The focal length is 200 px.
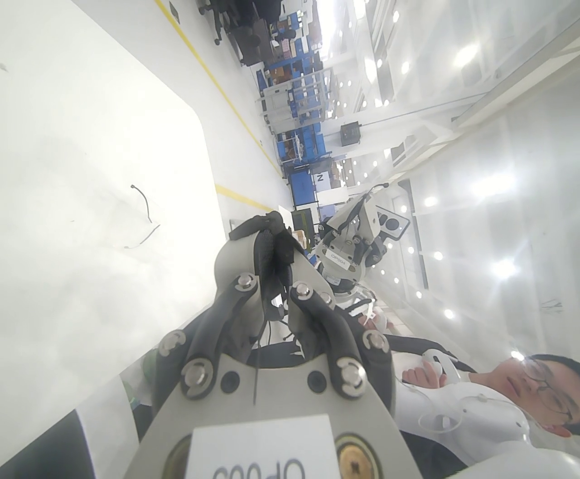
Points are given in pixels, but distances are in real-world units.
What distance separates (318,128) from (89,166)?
6.155 m

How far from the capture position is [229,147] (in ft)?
8.697

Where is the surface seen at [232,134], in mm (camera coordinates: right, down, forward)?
(-652, -1461, 2844)

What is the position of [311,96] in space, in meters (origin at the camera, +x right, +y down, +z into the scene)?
(0.767, -3.366, 4.829)

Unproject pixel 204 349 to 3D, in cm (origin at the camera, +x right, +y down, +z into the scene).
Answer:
(-2.5, 3.7, 6.6)

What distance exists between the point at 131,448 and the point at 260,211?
307.4 centimetres

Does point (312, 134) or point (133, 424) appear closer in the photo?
point (133, 424)

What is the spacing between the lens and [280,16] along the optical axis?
3.386 metres

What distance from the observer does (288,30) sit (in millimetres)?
3729

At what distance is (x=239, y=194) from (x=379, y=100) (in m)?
5.533

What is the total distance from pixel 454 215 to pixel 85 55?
634.3 cm

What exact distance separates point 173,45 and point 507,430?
282.9 cm

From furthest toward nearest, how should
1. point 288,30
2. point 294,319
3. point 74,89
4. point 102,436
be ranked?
point 288,30 > point 102,436 > point 74,89 > point 294,319

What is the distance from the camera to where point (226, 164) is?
2484 mm

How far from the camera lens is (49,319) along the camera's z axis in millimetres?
241

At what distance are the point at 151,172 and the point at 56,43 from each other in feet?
0.673

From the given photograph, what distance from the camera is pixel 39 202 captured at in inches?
9.82

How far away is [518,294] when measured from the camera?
372.9cm

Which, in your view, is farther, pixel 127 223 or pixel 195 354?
pixel 127 223

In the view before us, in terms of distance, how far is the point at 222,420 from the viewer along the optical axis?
0.052m

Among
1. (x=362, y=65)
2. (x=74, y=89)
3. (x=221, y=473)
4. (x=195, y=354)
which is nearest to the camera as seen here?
(x=221, y=473)

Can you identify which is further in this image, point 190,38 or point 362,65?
point 362,65

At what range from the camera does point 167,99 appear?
52.3cm
